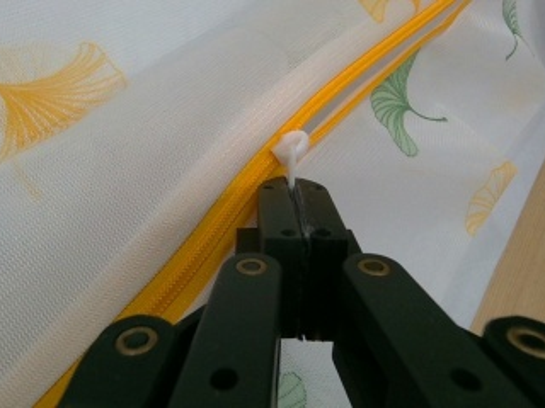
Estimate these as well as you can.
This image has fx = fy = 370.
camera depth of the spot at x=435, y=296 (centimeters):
17.2
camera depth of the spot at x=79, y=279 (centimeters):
9.1
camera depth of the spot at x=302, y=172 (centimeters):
15.1
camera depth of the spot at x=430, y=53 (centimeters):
21.0
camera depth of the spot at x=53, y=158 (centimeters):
9.4
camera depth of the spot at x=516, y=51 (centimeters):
24.5
